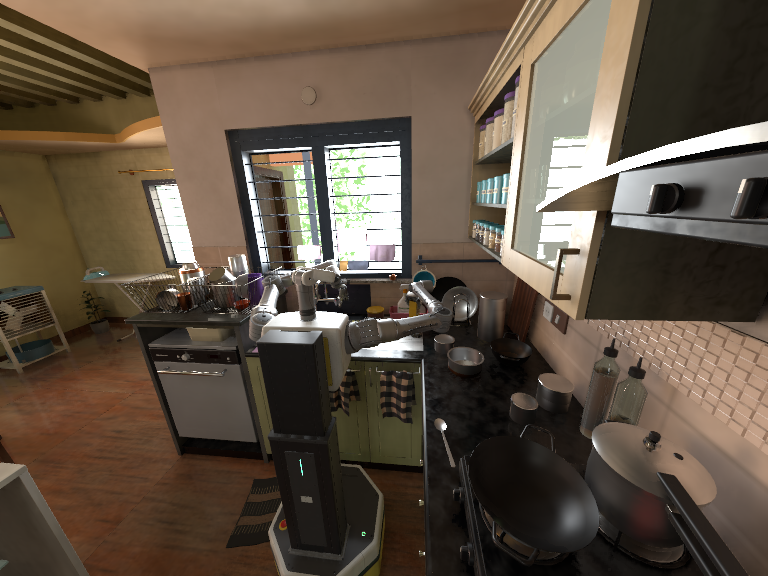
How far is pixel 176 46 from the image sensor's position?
152.7 cm

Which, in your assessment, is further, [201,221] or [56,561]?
[201,221]

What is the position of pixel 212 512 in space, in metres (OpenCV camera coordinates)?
(-1.020, 1.336, 1.606)

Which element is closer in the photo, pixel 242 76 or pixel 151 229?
pixel 242 76

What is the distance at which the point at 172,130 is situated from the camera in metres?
1.851

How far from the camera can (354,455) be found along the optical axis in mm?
1772

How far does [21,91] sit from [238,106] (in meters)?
3.118

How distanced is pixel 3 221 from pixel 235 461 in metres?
4.302

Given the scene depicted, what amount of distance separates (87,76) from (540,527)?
4311mm

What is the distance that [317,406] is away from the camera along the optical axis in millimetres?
955

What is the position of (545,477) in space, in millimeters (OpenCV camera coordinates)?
(420, 493, 702)

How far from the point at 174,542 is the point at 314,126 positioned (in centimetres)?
255.4

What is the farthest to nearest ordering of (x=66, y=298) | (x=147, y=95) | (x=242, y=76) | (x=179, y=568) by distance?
(x=66, y=298)
(x=147, y=95)
(x=242, y=76)
(x=179, y=568)

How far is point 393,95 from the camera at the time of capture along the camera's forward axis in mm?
1636

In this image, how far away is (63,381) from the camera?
9.514 feet

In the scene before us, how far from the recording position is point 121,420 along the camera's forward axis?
2333 mm

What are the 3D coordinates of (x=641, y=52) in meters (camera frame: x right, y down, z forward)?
(0.421, -0.385, 0.441)

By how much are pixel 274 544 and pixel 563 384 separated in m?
1.458

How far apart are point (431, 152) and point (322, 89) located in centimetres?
77.7

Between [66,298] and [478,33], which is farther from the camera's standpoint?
[66,298]

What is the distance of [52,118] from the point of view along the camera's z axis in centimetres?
312.9

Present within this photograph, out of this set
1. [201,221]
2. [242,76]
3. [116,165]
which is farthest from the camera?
[116,165]

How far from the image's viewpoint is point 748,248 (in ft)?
1.660
